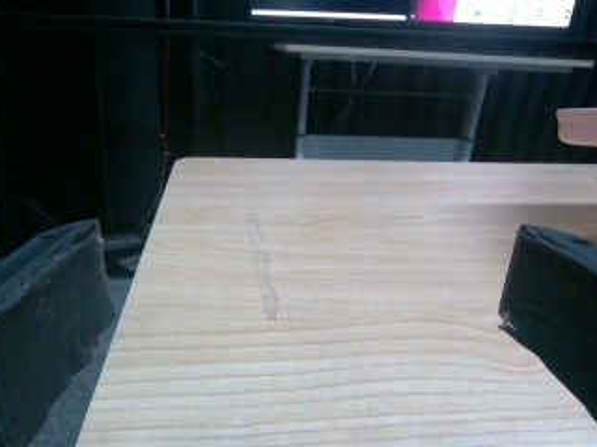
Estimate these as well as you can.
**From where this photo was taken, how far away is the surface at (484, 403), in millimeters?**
177

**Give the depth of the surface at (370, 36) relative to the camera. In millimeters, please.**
817

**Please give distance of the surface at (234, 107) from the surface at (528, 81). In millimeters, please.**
952

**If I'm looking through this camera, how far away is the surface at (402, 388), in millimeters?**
180

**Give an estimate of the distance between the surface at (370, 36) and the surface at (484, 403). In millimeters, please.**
785

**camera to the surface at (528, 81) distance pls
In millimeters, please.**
1355

